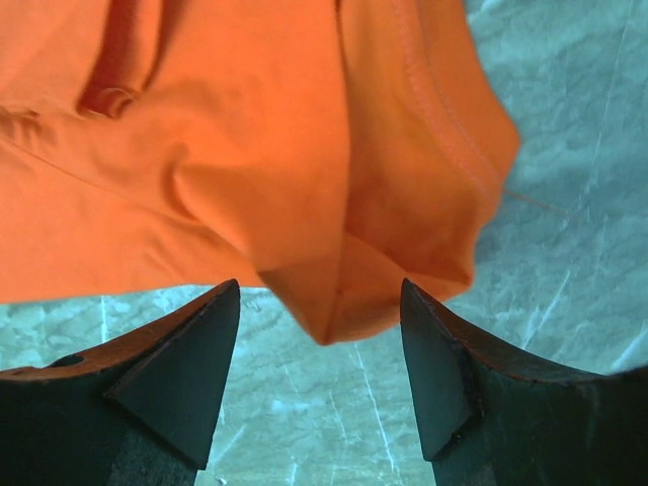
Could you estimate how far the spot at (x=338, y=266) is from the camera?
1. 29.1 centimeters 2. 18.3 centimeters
2
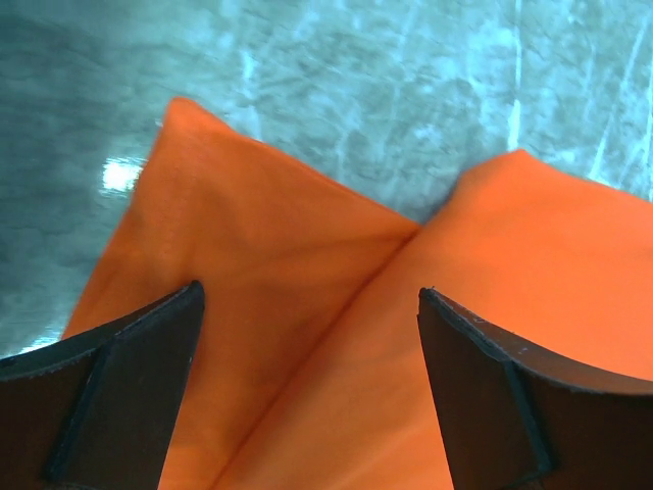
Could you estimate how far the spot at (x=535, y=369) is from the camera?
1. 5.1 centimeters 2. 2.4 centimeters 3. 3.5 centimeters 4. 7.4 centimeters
4
